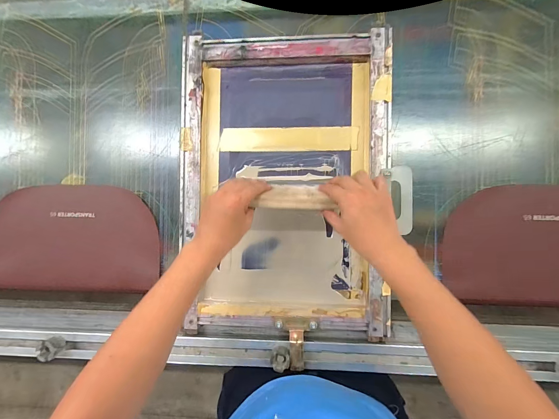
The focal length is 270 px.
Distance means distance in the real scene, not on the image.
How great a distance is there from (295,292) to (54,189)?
537mm

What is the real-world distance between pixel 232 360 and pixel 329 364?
183 mm

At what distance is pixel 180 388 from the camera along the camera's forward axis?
1.314 metres

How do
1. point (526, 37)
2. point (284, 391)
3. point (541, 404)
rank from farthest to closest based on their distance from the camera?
point (526, 37) > point (284, 391) > point (541, 404)

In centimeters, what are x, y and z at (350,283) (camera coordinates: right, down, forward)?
(13.7, 14.4, 52.7)

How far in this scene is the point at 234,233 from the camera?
39.9 centimetres

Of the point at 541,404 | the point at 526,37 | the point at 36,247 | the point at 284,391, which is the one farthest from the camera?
the point at 36,247

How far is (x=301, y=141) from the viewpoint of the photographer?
1.739ft

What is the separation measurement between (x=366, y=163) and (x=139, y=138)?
0.460 m

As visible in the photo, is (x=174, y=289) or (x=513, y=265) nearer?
(x=174, y=289)

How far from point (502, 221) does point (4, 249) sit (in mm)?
1055

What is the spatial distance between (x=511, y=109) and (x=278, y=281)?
540 millimetres

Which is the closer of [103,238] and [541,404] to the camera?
[541,404]

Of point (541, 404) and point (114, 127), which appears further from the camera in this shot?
point (114, 127)

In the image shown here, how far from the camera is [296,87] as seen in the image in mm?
538

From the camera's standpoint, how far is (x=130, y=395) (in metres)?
0.292

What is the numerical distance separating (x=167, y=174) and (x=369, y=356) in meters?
0.536

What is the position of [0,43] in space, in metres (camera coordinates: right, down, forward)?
(-0.583, -0.347, 0.569)

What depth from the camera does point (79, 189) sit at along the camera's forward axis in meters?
0.568

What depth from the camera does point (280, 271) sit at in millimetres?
538

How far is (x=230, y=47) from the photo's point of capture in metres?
0.517

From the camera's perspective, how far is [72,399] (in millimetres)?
271

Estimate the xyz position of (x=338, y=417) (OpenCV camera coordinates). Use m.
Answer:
(0.068, 0.242, 0.317)
